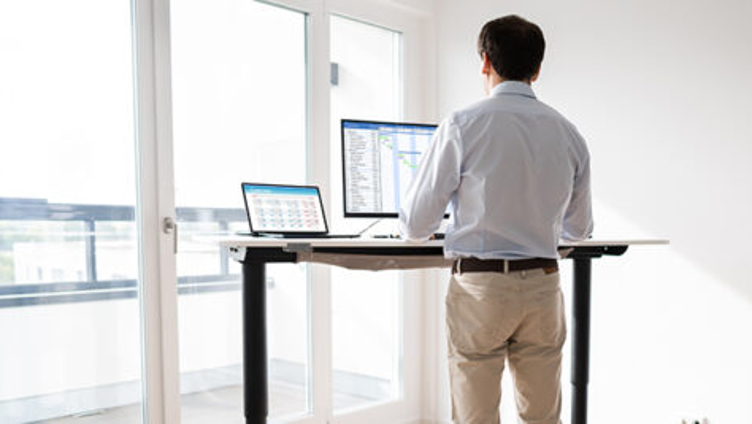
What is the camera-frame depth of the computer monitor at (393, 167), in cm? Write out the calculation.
Edges: (388, 121), (388, 218)
Actual size parallel to the image plane ≈ 27.4 cm
Size in pixels = 218 - 121 = 97 px
Focal length ≈ 840 px
Distance from the camera = focal length * actual size / size in pixels = 840 * 27.4 / 97 = 237.3 cm
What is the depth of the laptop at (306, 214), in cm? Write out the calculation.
Edges: (248, 229), (359, 235)
Actual size parallel to the image plane ≈ 29.4 cm
Size in pixels = sqrt((359 - 248)^2 + (235 - 229)^2) = 111 px
Distance from the camera = focal length * actual size / size in pixels = 840 * 29.4 / 111 = 222.5 cm
